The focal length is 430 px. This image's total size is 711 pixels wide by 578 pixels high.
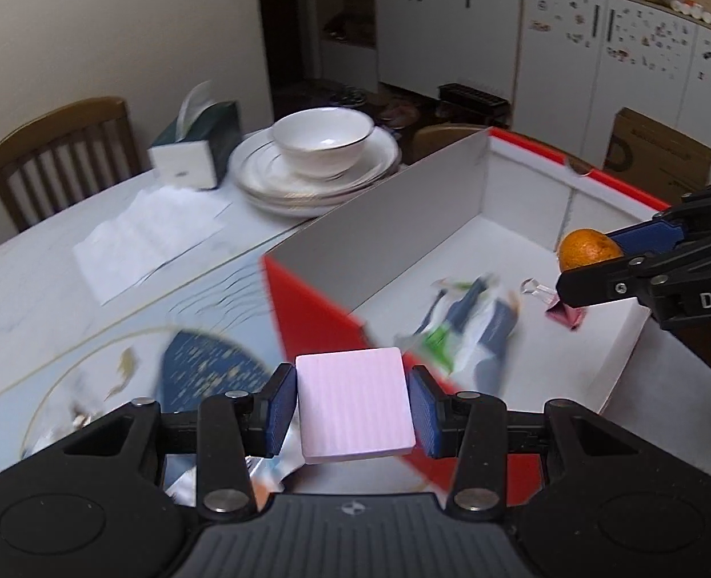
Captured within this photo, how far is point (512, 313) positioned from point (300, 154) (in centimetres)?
26.1

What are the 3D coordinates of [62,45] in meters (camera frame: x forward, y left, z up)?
(0.809, 0.793, 0.648)

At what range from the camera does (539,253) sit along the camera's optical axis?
424 mm

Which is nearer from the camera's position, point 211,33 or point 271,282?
point 271,282

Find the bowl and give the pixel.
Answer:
(323, 144)

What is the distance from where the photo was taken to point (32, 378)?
12.61 inches

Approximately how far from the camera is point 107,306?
1.278 feet

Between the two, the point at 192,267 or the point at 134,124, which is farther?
the point at 134,124

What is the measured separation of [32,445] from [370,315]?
326 mm

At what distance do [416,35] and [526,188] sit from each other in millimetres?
2163

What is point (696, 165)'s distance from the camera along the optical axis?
1199 mm

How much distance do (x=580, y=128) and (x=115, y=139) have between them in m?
1.848

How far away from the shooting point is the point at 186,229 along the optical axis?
0.473m

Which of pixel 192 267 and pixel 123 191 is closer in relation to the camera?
pixel 192 267

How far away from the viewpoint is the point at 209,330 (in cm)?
36.5

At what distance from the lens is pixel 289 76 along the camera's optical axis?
9.671ft

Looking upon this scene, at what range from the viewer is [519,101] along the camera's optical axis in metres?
1.851

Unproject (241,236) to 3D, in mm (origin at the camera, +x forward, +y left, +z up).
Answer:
(461, 127, 57)
